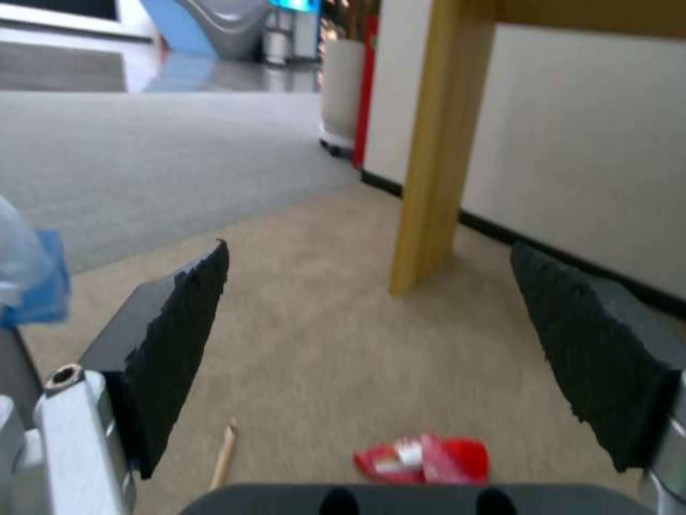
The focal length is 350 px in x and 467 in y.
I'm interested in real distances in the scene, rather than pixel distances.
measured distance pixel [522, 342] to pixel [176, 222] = 107 centimetres
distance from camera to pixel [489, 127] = 136 centimetres
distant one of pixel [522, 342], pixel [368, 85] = pixel [368, 85]
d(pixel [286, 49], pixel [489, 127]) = 570 centimetres
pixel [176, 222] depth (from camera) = 114 centimetres
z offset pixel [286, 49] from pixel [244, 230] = 510 centimetres
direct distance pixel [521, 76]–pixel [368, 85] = 80 centimetres
